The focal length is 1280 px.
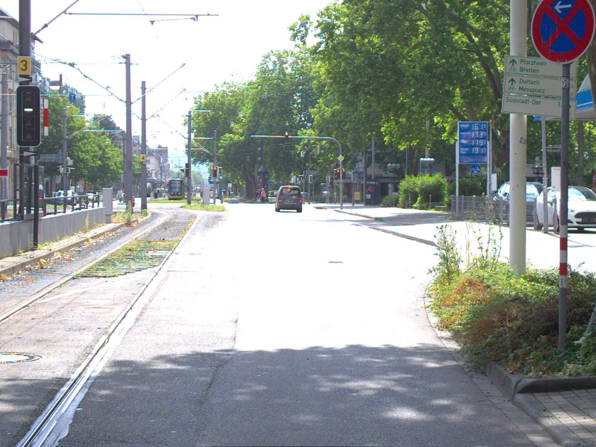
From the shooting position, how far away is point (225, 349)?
12233 mm

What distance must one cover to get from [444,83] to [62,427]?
62.1m

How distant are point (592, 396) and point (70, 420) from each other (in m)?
3.77

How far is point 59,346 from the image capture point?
12.1 m

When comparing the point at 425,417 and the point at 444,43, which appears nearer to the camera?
the point at 425,417

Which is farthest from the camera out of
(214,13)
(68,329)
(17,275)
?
(214,13)

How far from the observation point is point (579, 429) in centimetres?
835

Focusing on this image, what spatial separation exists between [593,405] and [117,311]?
785 cm

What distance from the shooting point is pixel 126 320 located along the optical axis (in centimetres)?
1468

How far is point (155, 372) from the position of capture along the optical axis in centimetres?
1055

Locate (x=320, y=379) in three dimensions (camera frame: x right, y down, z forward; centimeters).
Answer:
(18, 127, 1050)

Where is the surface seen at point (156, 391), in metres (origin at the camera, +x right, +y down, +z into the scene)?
(-1.06, 1.24, 9.54)

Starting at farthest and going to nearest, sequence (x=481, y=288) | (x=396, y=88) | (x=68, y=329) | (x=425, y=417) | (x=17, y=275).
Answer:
1. (x=396, y=88)
2. (x=17, y=275)
3. (x=481, y=288)
4. (x=68, y=329)
5. (x=425, y=417)

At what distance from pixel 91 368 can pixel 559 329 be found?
3.91 meters

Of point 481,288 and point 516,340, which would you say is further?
point 481,288

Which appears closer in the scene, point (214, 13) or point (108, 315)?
point (108, 315)

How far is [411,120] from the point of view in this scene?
246 ft

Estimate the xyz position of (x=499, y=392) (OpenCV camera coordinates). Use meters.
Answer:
(1.57, 1.31, 9.98)

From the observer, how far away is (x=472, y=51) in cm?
7023

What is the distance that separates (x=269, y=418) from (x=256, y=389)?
1.25 metres

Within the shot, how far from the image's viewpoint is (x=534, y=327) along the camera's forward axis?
10.5 metres

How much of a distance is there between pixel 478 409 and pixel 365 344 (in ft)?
12.1

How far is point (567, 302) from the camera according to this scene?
10.5 metres
